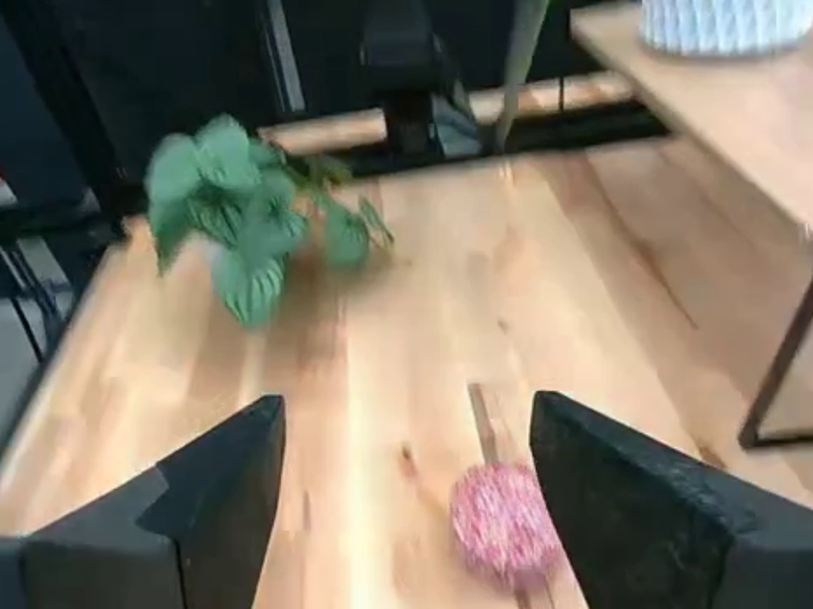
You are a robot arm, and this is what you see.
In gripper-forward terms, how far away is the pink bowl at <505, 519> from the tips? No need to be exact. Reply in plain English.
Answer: Close to 147 mm.
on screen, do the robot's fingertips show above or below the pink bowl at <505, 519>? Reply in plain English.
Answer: The robot's fingertips appear above the pink bowl at <505, 519> in the image.
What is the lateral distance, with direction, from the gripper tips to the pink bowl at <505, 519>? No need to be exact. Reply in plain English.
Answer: Just about 69 mm right.
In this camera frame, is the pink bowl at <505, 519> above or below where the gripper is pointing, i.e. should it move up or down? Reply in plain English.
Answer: Move down in the image.
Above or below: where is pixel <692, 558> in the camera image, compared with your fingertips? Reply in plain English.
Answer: Pixel <692, 558> appears below the fingertips in the camera image.
